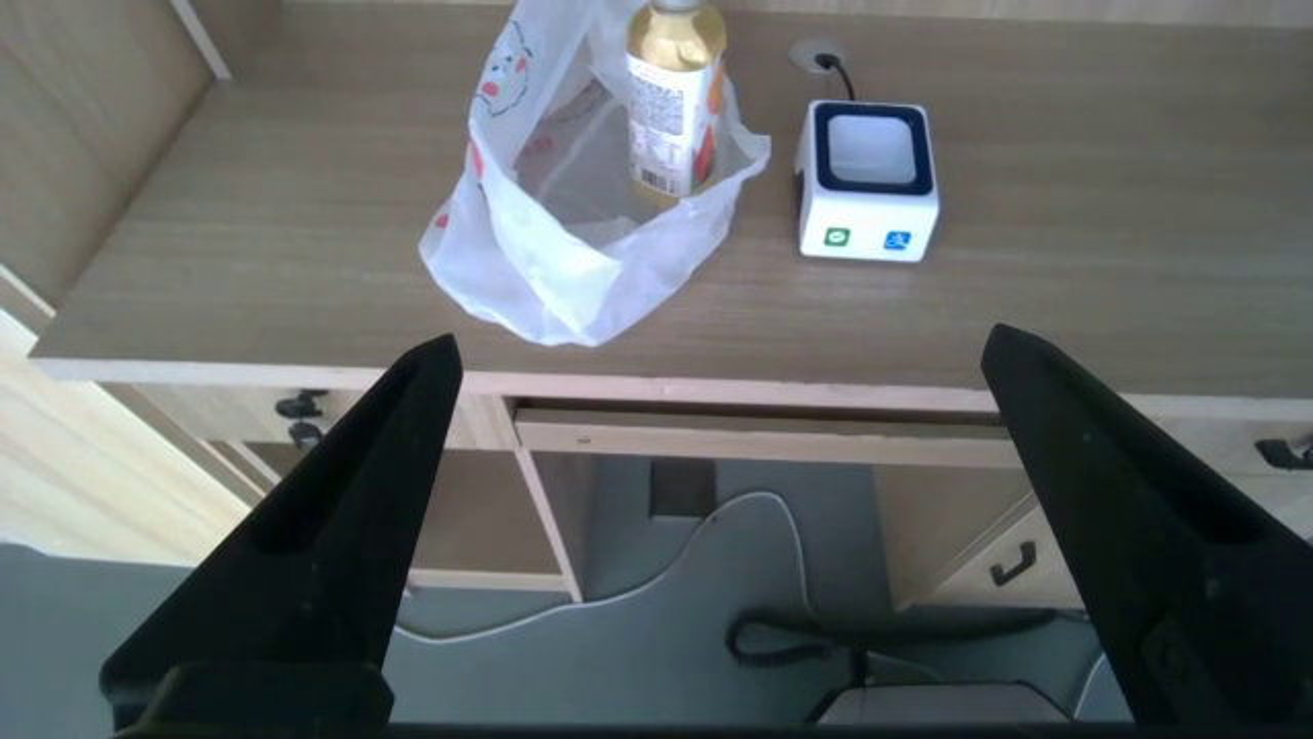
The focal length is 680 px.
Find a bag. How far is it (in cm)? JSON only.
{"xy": [559, 257], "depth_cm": 41.0}
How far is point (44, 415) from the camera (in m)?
0.633
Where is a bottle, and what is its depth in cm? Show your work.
Location: (667, 70)
Endpoints: (630, 104), (723, 104)
Apparent span = 723 - 630 = 93 px
Real span ≈ 6.7 cm
Depth = focal length × real span / apparent span = 680 × 6.7 / 93 = 49.0 cm
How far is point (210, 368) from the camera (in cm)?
47.2
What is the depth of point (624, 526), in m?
1.141
